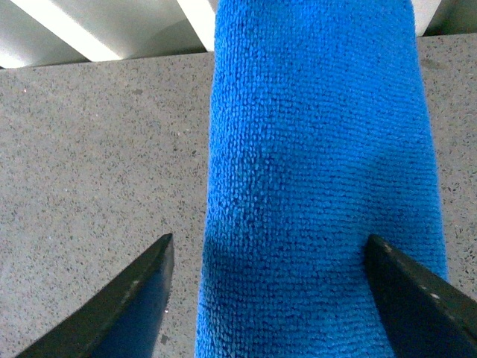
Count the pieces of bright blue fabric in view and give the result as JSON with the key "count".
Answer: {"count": 1}
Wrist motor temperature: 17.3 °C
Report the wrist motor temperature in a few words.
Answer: 17.3 °C
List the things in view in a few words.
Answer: blue cloth, speckled grey surface, dark gripper fingertips
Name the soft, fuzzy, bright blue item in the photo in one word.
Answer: cloth
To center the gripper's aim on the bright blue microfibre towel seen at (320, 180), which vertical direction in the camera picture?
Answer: Move the hand up.
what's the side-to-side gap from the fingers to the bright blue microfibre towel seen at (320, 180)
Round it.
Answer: For the bright blue microfibre towel seen at (320, 180): 0.02 meters right.
